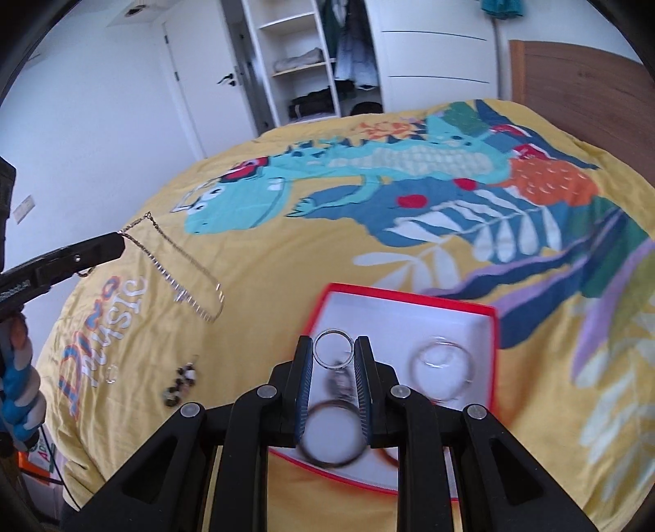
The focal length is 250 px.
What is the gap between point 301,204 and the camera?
51.6cm

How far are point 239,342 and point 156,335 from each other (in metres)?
0.180

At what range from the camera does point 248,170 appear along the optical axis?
74.5 cm

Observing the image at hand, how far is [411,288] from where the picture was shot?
320 millimetres

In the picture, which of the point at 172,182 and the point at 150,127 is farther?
the point at 150,127

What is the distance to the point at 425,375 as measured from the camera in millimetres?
243

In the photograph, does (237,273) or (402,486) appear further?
(237,273)

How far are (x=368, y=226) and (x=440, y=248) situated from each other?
0.127 metres

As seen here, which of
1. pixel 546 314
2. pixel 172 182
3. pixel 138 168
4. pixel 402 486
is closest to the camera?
pixel 402 486

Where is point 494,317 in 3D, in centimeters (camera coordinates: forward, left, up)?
(23.5, -17.7, -4.2)

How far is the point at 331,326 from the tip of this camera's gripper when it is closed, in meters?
0.181

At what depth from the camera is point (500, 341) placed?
24.1 centimetres

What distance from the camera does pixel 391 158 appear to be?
59.9 centimetres

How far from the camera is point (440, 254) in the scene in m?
0.346

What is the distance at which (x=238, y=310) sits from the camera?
1.173 ft

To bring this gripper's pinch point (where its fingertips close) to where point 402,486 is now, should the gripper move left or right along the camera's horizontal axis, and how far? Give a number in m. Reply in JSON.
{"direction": "right", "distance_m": 0.016}

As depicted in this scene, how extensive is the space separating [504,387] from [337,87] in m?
1.639

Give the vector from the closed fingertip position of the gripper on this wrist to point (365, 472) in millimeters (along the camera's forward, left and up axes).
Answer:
(58, -30, -147)

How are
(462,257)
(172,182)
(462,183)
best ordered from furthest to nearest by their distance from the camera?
(172,182), (462,183), (462,257)

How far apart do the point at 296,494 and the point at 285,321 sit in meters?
0.216

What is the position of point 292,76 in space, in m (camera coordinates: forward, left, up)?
(1.352, 0.289, 1.442)

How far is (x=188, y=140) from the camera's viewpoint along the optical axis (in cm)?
189.7

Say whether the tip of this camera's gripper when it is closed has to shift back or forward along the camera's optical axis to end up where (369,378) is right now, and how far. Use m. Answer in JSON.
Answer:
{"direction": "back", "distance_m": 0.043}

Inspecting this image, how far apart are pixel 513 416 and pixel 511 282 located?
0.180 meters

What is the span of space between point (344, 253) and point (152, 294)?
403 millimetres

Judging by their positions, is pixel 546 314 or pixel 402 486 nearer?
pixel 402 486

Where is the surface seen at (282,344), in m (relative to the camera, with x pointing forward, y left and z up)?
(0.304, 0.064, -0.081)
